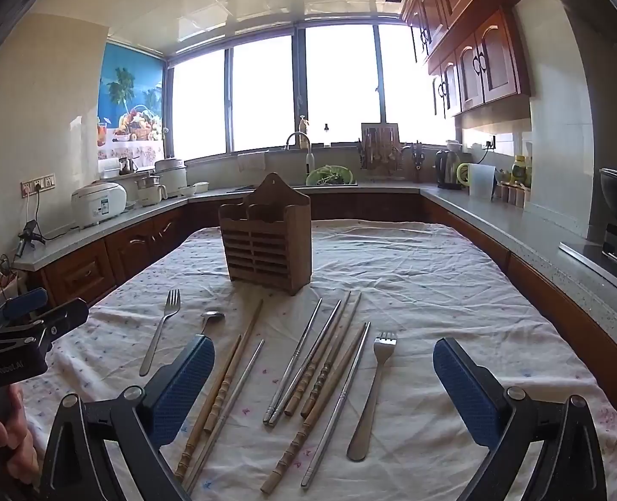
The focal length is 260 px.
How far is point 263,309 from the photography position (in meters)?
0.37

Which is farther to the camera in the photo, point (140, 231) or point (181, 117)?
point (181, 117)

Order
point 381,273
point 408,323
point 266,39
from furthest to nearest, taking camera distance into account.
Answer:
point 266,39 → point 381,273 → point 408,323

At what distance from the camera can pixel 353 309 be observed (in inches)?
13.86

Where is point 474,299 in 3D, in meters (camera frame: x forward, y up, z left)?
(0.337, -0.073, -0.251)

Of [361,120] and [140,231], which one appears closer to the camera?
[140,231]

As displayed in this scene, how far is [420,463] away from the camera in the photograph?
132mm

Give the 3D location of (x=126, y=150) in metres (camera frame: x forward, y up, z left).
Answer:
(1.646, 0.823, 1.483)

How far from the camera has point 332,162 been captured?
186.8cm

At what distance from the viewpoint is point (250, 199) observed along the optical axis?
472 mm

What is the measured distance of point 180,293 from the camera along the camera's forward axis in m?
0.42

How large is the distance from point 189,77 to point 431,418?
2.89 metres

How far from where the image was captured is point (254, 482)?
0.13 metres

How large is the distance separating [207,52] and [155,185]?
149.2 centimetres

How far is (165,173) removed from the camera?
1705 millimetres

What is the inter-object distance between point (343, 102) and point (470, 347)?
2105mm

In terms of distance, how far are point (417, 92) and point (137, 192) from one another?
228.5 centimetres

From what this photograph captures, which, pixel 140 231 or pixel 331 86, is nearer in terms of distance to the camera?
pixel 140 231

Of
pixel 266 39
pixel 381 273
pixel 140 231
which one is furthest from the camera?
pixel 266 39

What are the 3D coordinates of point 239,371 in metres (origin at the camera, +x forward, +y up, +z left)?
(0.252, -0.127, 0.074)

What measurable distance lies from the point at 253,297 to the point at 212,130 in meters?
2.24

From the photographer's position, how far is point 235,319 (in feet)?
1.14

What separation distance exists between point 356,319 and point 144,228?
4.237ft
